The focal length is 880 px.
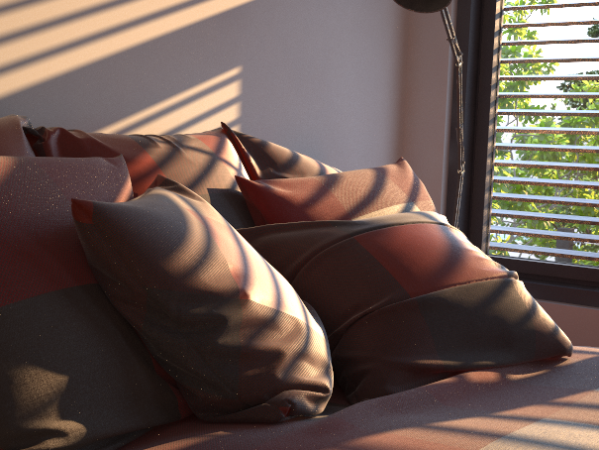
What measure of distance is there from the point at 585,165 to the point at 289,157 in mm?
1430

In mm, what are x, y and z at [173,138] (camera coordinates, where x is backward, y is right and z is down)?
(-2234, -320, -220)

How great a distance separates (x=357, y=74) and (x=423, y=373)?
1.82 m

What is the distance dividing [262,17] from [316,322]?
1.42 meters

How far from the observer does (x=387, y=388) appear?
5.58ft

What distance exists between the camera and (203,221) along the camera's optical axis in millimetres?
1681

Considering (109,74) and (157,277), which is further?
(109,74)

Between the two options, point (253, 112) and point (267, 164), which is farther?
point (253, 112)

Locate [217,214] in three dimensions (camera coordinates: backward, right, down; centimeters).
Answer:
(-184, -17, -2)

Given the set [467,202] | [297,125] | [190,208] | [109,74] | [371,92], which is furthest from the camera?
[467,202]

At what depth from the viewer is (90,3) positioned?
89.9 inches

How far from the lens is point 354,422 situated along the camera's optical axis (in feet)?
4.64

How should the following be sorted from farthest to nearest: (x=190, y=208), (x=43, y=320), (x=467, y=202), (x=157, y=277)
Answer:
1. (x=467, y=202)
2. (x=190, y=208)
3. (x=157, y=277)
4. (x=43, y=320)

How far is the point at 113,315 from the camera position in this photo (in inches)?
58.1

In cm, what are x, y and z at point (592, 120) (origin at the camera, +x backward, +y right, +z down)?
(-339, 113, -40)

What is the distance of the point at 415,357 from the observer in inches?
68.7

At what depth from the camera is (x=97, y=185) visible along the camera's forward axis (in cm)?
173

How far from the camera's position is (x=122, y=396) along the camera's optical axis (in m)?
1.41

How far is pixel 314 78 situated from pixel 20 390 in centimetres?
204

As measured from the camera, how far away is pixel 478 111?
3.62 meters

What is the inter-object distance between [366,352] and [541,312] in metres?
0.46

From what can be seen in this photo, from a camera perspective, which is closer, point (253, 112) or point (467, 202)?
point (253, 112)

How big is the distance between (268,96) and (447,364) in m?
1.41
